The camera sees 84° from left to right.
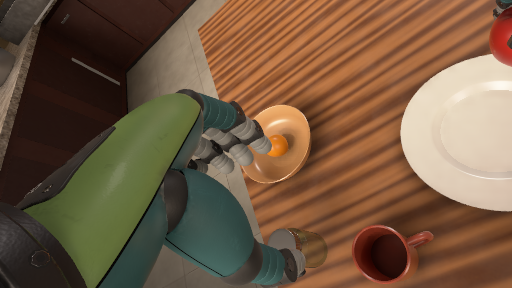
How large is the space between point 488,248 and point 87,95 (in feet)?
9.779

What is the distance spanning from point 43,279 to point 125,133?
54 mm

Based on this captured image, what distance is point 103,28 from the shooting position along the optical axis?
9.476 feet

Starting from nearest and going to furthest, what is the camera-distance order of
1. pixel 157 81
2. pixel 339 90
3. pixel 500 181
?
pixel 500 181
pixel 339 90
pixel 157 81

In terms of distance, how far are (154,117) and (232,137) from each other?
10.2cm

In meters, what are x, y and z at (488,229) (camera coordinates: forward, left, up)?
(0.450, -0.367, -0.135)

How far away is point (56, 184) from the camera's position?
0.080 metres

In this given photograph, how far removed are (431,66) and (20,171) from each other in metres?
2.248

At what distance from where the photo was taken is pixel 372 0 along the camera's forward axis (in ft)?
2.396

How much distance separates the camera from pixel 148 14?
2.909 metres

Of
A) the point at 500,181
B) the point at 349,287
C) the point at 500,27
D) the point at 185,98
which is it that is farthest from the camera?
the point at 349,287

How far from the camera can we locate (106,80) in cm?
297.1

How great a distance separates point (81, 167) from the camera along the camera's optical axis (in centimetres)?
8.6

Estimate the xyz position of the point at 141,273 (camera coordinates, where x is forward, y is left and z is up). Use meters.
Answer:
(0.078, 0.031, -0.035)

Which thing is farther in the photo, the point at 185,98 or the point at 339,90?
the point at 339,90

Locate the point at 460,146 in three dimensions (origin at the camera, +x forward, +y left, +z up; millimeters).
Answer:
(505, -363, -4)

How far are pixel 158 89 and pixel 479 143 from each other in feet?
9.006

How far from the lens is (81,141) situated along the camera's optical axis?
2301mm

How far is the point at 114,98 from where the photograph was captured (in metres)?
2.911

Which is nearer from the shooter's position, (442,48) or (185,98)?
(185,98)

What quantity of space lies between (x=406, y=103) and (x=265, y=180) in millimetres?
348

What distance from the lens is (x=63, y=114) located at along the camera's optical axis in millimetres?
2310

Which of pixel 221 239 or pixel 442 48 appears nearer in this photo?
pixel 221 239
